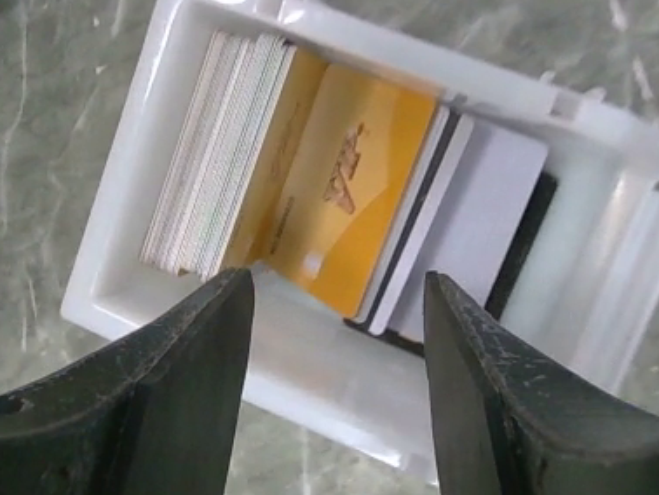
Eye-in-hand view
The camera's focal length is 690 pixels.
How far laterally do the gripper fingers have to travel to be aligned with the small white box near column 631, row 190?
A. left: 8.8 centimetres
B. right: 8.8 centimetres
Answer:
B. right: 8.8 centimetres
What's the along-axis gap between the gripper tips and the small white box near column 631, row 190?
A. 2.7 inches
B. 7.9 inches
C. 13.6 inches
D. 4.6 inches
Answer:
A. 2.7 inches
